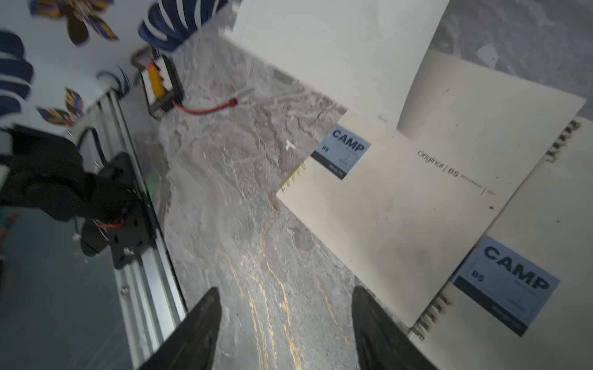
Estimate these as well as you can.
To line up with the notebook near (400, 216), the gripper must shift right.
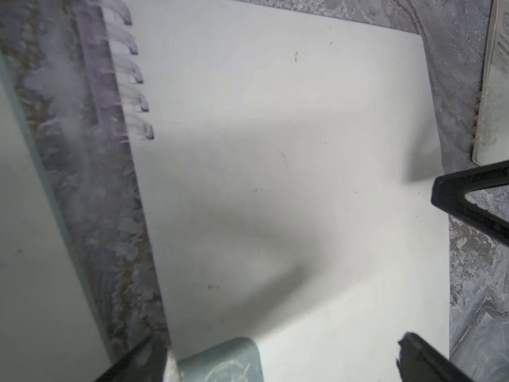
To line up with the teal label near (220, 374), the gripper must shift left.
